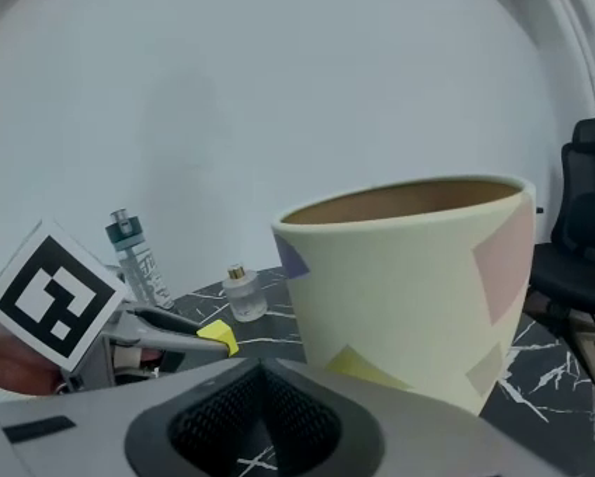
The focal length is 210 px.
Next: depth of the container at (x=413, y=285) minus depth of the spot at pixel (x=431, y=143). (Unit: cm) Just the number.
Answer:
-63
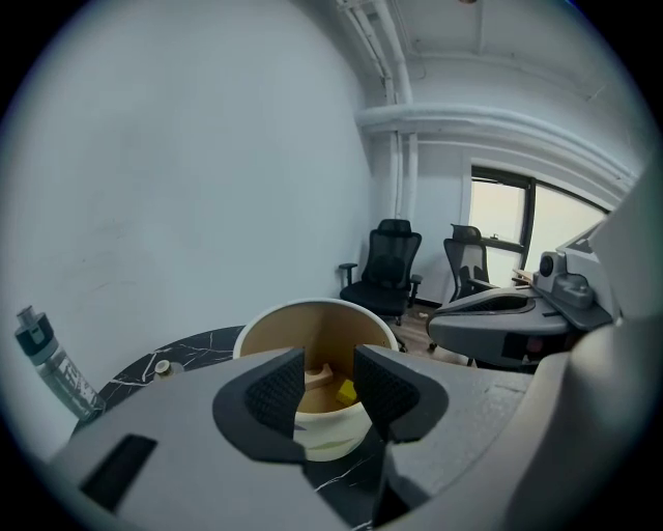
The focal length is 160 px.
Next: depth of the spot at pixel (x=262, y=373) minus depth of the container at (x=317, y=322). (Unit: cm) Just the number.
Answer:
-19
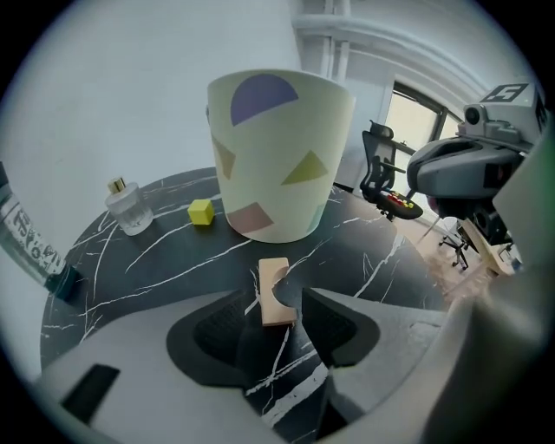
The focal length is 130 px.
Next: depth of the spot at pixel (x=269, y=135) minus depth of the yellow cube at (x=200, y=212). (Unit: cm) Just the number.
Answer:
-9
